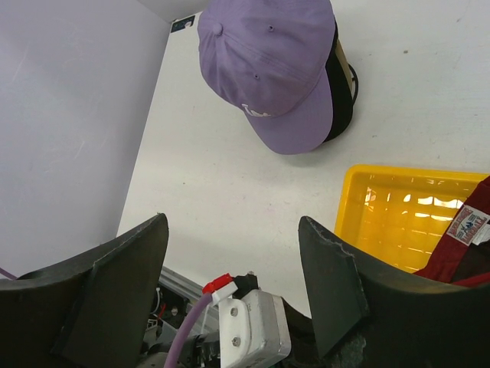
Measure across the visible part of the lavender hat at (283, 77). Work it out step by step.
Actual span ≈ 17.1 cm
Edge pixels: (204, 77), (327, 77)
Span in the image = 327 − 204 = 123 px
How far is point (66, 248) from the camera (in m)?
0.847
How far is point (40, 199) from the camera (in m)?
0.778
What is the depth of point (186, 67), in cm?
84.0
